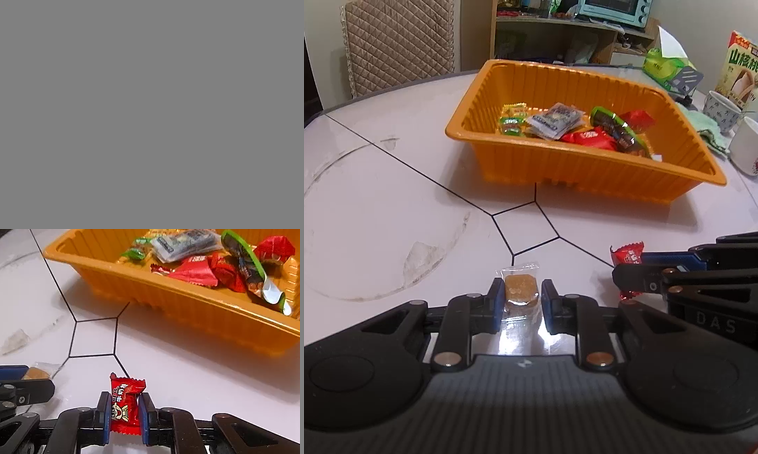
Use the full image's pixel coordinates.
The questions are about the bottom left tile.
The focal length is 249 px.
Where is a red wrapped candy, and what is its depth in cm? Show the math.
Pixel: (125, 405)
Edge pixels: (123, 434), (128, 377)
Span in the image = √((128 − 123)² + (434 − 377)²) = 57 px
Physical span ≈ 3.3 cm
Distance = focal length × physical span ÷ span in the image = 249 × 3.3 ÷ 57 = 14.4 cm
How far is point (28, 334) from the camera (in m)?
0.27
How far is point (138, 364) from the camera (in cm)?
21.6
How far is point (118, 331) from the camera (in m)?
0.24
